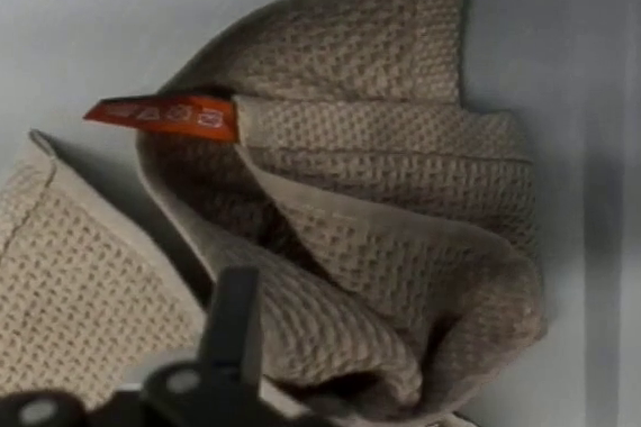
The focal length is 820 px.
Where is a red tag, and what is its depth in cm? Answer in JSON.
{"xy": [191, 115], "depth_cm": 23.5}
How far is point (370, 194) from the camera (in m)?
0.25
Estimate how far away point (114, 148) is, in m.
0.27
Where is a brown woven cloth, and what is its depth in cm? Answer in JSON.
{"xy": [367, 197], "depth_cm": 24.7}
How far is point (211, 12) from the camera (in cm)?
25.6
